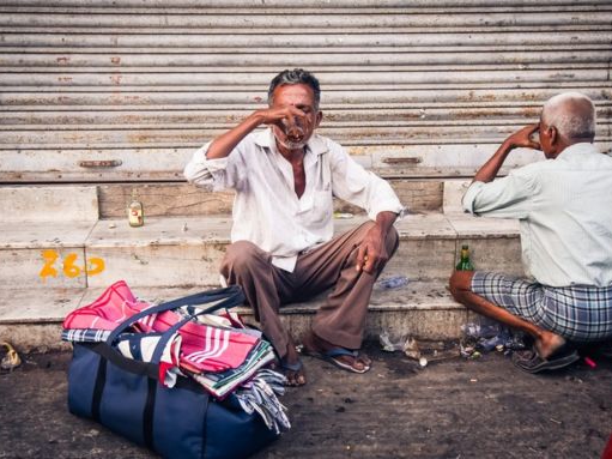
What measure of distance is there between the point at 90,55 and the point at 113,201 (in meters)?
1.11

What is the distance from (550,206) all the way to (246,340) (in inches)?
70.0

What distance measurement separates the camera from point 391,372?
401 cm

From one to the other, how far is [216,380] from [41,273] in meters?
2.15

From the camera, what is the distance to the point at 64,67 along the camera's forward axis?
5194mm

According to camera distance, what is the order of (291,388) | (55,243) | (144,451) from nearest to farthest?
(144,451)
(291,388)
(55,243)

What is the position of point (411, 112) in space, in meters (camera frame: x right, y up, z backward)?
(0.84, 0.94, -5.46)

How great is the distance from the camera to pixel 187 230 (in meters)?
4.89

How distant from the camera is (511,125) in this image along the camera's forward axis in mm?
5531

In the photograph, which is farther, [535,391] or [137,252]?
[137,252]

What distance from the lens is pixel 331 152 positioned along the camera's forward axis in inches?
166

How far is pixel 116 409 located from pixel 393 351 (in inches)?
70.0

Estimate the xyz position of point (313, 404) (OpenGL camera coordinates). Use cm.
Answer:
(4, -93, -365)

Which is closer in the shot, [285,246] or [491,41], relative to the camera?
[285,246]

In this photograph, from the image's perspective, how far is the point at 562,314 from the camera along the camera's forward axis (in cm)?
376

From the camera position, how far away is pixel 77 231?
16.1ft

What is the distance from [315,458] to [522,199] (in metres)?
1.78

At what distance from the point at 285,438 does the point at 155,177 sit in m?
2.72

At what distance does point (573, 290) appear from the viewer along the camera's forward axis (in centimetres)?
371

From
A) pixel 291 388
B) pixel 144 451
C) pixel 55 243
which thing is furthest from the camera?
pixel 55 243

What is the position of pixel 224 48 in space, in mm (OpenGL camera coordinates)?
(-625, 1387, -5268)

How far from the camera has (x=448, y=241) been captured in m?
4.74
